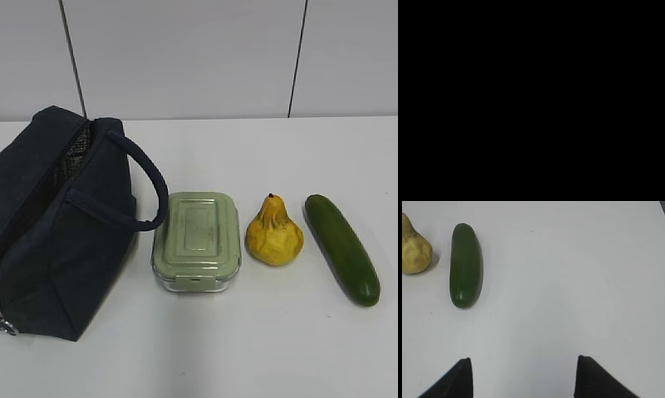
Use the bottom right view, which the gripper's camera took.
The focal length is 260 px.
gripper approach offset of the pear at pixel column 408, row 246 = 12.1 in
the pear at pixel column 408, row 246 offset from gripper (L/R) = 6.5 in to the left
